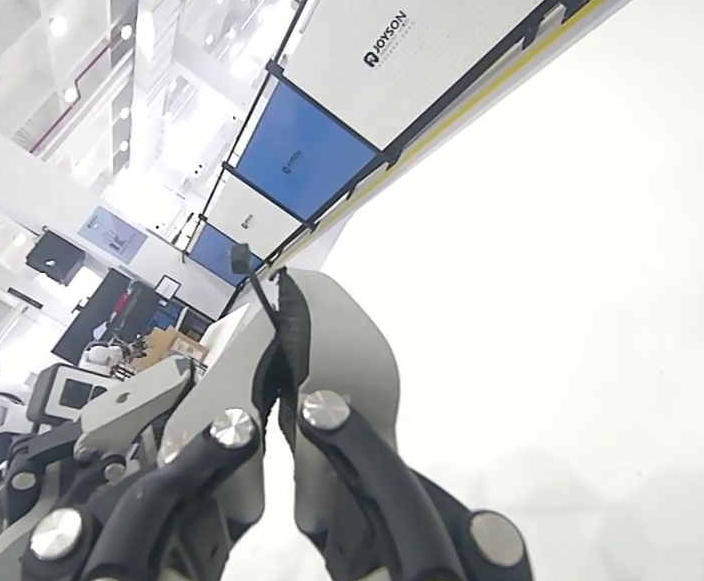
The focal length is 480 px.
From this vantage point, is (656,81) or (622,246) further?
(656,81)

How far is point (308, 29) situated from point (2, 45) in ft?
11.966

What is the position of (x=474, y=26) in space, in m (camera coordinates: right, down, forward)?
(0.569, -1.263, 2.321)

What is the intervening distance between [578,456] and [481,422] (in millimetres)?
59

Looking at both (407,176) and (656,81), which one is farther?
(407,176)

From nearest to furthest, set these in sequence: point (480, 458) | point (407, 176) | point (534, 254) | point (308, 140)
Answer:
point (480, 458)
point (534, 254)
point (407, 176)
point (308, 140)

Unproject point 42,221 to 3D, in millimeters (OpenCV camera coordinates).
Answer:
(-3072, -702, 4098)

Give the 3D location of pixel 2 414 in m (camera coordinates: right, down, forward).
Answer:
(-1.118, 0.396, 1.272)

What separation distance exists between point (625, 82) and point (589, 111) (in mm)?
24

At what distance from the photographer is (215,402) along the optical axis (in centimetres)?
9.3

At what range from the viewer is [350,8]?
243.4 cm

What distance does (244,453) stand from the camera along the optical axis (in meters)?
0.079

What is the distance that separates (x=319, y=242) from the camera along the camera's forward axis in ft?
12.296

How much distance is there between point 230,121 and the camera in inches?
228.83

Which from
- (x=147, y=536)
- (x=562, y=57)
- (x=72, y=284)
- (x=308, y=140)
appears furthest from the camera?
(x=72, y=284)

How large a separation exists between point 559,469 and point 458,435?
0.214 ft

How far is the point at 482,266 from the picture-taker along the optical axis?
335 millimetres

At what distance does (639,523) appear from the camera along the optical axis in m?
0.160

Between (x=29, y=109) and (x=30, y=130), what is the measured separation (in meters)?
0.283

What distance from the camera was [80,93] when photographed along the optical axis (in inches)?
202.46

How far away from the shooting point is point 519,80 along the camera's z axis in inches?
84.61

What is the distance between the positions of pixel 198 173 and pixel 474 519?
6326 millimetres

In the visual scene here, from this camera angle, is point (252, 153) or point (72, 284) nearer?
point (252, 153)
